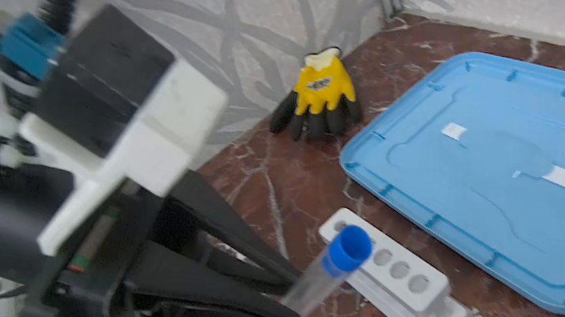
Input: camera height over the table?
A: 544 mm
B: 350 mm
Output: B: 350 mm
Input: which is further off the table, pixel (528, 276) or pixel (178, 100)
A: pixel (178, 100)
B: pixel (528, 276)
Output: A: pixel (178, 100)
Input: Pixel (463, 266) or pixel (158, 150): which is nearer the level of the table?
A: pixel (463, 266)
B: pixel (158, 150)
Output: A: pixel (463, 266)
